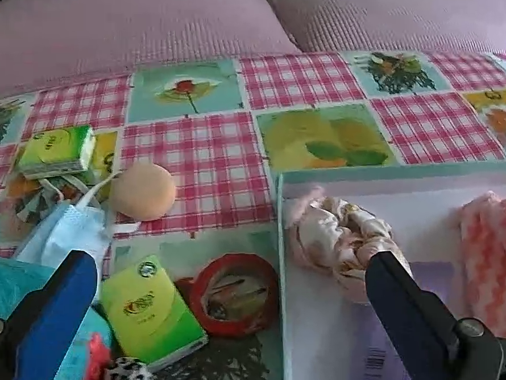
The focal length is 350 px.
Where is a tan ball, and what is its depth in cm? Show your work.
Pixel: (143, 192)
Opposite edges: (131, 217), (156, 164)
Apparent size = sqrt((156 - 131)^2 + (217 - 164)^2) = 59 px
Real size ≈ 4.6 cm
Depth = focal length * real size / apparent size = 350 * 4.6 / 59 = 27.3 cm
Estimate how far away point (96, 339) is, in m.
0.154
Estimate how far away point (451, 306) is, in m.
0.179
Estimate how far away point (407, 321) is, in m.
0.079
